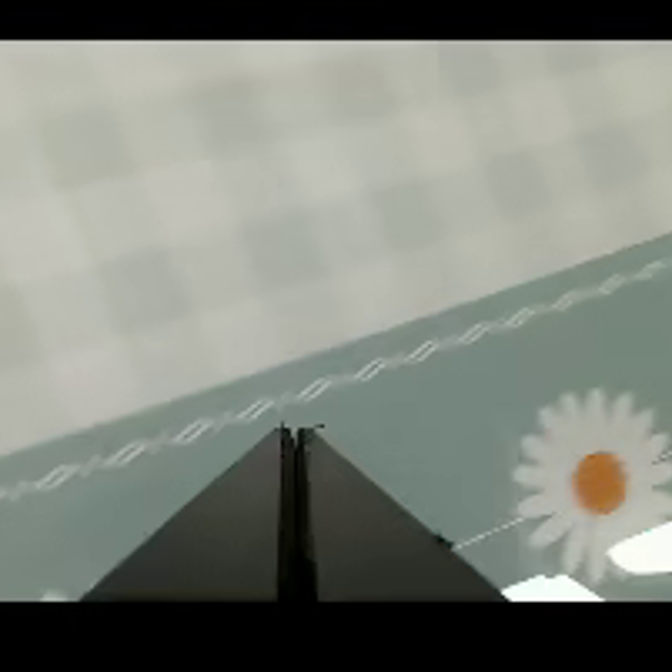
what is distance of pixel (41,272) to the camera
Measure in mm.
The depth is 375 millimeters.

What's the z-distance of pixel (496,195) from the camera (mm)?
482 millimeters, roughly.

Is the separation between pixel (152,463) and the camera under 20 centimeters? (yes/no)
No

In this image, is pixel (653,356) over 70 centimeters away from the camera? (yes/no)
No

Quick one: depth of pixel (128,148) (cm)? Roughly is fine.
Depth: 39 centimeters.

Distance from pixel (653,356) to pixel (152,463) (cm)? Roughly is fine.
approx 32 centimeters

